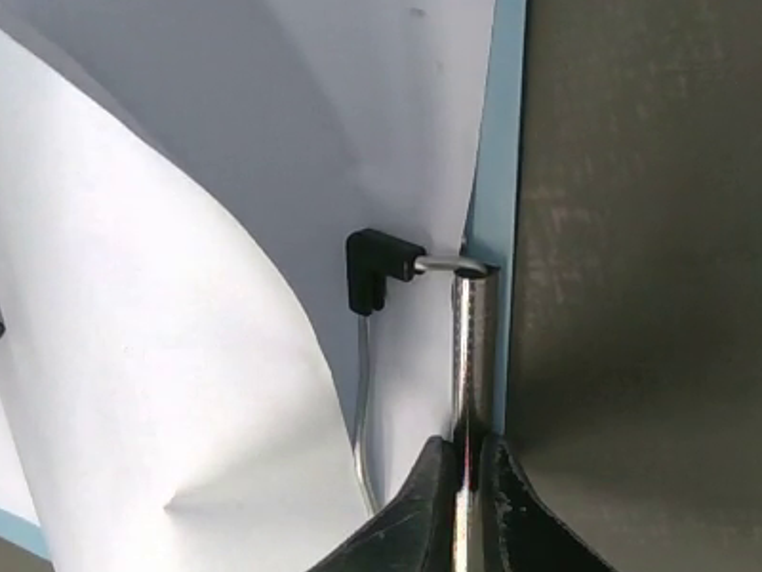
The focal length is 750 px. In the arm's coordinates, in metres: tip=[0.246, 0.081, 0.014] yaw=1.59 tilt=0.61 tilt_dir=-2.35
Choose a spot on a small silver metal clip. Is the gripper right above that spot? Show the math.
Small silver metal clip: at (469, 346)
Going straight down, the gripper lands at: (487, 436)
Gap right in the image: about -0.001 m
Gap up in the image: about 0.024 m
Image right, in the arm's axes = (cos(yaw), sin(yaw)) = (cos(1.59), sin(1.59)) = (-0.019, 1.000)
Image up, in the arm's axes = (-sin(yaw), cos(yaw)) = (-1.000, -0.019)
Move = gap right * image right + gap up * image up = -0.001 * (-0.019, 1.000) + 0.024 * (-1.000, -0.019) = (-0.024, -0.001) m
New position = tip + move = (0.246, 0.081) + (-0.024, -0.001) = (0.222, 0.080) m
Length of the move = sqrt((-0.024)^2 + (-0.001)^2) = 0.024 m
Lined up (within 0.02 m)? 0.024 >= 0.02, so no
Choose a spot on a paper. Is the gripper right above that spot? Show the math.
Paper: at (168, 403)
Going straight down, the gripper lands at: (487, 436)
Gap right in the image: about -0.080 m
Gap up in the image: about -0.006 m (measured in the arm's xy plane; from this camera angle, the point appears above the landing spot)
Image right, in the arm's axes = (cos(yaw), sin(yaw)) = (cos(1.59), sin(1.59)) = (-0.019, 1.000)
Image up, in the arm's axes = (-sin(yaw), cos(yaw)) = (-1.000, -0.019)
Move = gap right * image right + gap up * image up = -0.080 * (-0.019, 1.000) + (-0.006) * (-1.000, -0.019) = (0.008, -0.080) m
New position = tip + move = (0.246, 0.081) + (0.008, -0.080) = (0.254, 0.001) m
Length of the move = sqrt(0.008^2 + (-0.080)^2) = 0.080 m
Lined up (within 0.02 m)? 0.080 >= 0.02, so no
